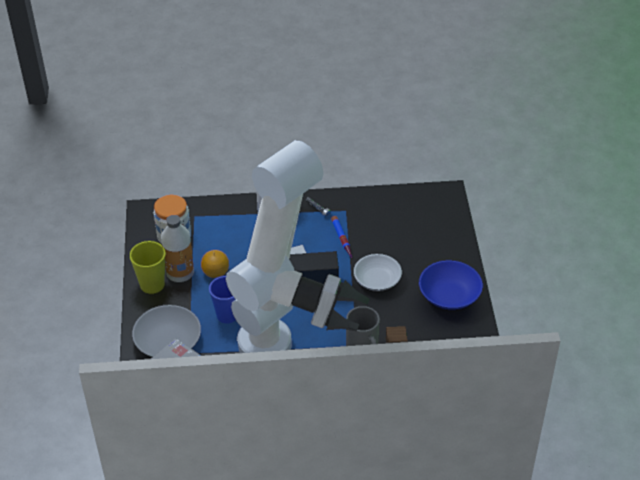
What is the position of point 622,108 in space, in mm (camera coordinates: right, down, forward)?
(1029, -447, 4173)

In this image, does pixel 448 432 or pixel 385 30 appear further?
pixel 385 30

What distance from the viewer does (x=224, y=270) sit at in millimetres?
2793

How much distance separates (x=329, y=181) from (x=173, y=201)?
3.776 ft

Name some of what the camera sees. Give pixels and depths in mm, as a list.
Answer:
- bowl [165, 328]: 2713 mm

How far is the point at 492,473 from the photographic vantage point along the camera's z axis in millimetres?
2480

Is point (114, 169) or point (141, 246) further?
point (114, 169)

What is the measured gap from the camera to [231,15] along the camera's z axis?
14.961 feet

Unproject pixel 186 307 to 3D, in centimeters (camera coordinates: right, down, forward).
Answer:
(-30.1, 15.2, 276.2)

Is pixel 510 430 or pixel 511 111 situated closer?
pixel 510 430

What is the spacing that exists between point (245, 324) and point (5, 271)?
135.2cm

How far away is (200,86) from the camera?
168.23 inches

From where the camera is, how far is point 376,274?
9.257ft

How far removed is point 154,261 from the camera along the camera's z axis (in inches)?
110.14

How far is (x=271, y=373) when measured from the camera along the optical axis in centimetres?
218.8

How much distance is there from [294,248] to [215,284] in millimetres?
225

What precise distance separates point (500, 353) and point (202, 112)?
2201 mm

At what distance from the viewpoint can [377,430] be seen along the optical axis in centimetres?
234.0
